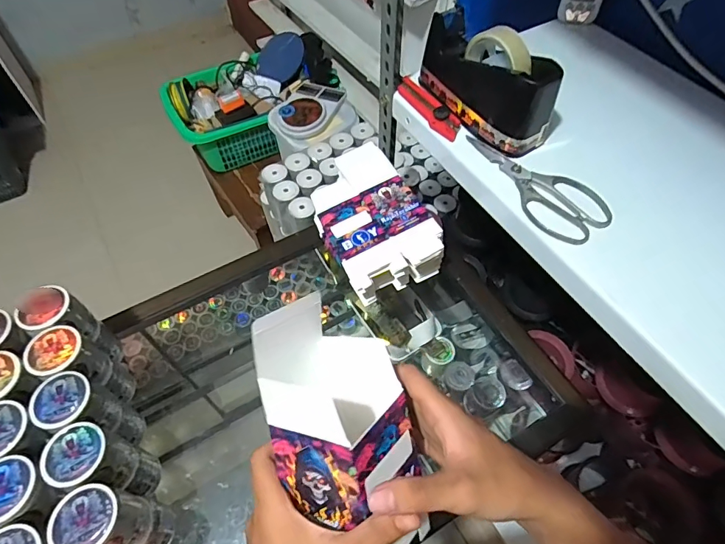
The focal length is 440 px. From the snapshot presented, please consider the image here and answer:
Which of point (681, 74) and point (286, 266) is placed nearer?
point (681, 74)

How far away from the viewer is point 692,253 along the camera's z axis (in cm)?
69.7

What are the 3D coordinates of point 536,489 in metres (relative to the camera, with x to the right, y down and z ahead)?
(0.117, 0.147, 0.294)

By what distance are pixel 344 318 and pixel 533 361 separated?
2.169 ft

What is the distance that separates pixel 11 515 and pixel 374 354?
1.110ft

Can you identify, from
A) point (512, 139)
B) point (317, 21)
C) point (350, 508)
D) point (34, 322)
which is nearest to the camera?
point (350, 508)

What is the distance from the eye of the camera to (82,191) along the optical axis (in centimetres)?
218.6

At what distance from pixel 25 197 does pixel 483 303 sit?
227.9 cm

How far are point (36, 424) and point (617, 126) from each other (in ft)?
2.738

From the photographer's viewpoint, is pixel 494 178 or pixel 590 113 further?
pixel 590 113

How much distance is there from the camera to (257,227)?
1.392 m

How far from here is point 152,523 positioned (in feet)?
1.383

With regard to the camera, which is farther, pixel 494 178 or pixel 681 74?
pixel 681 74

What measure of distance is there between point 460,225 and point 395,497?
66.9 cm

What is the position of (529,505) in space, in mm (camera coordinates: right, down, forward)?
(110, 154, 289)

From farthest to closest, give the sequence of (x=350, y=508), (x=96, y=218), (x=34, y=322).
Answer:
(x=96, y=218)
(x=34, y=322)
(x=350, y=508)

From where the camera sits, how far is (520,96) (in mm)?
518

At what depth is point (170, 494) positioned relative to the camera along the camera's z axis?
3.283ft

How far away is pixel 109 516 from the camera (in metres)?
0.368

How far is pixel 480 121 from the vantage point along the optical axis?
0.569 metres

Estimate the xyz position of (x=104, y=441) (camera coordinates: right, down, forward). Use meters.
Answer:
(-0.237, 0.156, 0.401)

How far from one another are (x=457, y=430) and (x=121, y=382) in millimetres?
420

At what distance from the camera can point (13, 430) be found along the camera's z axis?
40.6 cm
